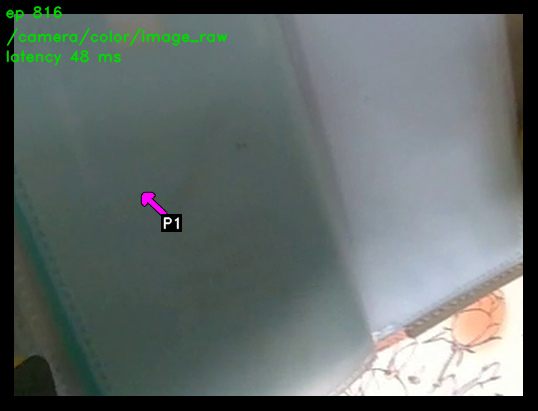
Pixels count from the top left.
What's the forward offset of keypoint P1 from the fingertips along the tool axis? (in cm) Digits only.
2.2
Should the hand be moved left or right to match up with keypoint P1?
left
